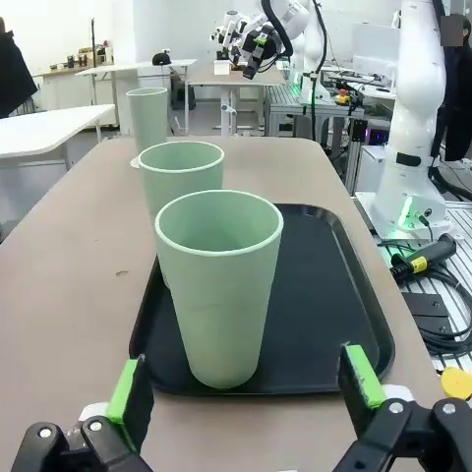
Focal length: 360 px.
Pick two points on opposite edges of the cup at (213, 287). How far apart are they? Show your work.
Actual span: about 7.3 cm
Opposite edges: (167, 279), (269, 297)
Span in the image = sqrt((269 - 167)^2 + (297 - 279)^2) = 104 px
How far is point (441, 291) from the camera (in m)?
0.64
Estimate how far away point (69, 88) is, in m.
3.50
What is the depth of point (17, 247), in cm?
47.1
